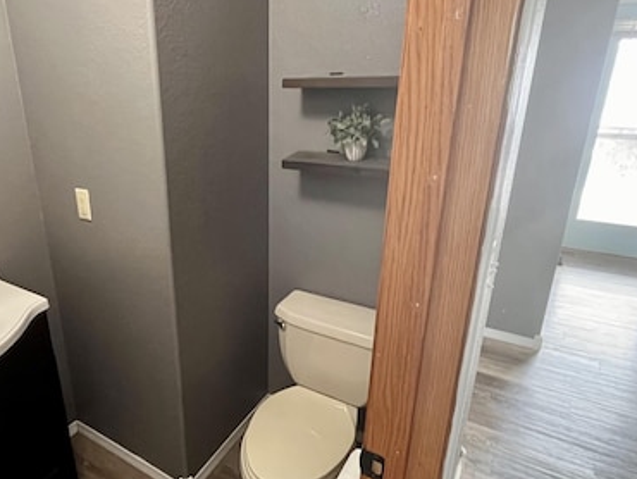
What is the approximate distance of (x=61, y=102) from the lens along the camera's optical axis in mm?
1267

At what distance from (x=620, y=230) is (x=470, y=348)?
414 cm

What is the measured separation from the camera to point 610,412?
2377 millimetres

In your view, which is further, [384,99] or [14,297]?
[384,99]

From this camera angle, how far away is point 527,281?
8.95 feet

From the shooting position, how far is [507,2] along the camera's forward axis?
1.49 ft

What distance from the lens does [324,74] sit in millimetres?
1589

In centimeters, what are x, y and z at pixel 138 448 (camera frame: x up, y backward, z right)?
(-85, -164, -74)

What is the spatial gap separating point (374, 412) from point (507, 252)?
230 centimetres

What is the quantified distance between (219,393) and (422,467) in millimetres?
1249

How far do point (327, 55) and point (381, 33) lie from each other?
192 mm

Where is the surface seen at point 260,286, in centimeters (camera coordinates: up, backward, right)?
(-21, -186, -27)

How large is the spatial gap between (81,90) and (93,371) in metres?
1.10

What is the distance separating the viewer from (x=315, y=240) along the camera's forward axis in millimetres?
1785

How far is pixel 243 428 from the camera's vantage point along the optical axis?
1.95 metres

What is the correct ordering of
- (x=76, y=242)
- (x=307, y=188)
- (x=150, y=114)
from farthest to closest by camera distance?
(x=307, y=188), (x=76, y=242), (x=150, y=114)

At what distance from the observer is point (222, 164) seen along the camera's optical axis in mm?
1447

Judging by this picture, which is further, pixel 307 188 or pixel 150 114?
pixel 307 188

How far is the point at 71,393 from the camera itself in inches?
67.9

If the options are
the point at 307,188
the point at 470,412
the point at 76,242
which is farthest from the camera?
the point at 470,412

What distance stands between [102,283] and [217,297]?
0.43 metres

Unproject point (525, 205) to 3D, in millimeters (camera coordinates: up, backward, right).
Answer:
(185, -2588, 1053)

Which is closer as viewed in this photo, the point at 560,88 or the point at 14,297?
the point at 14,297
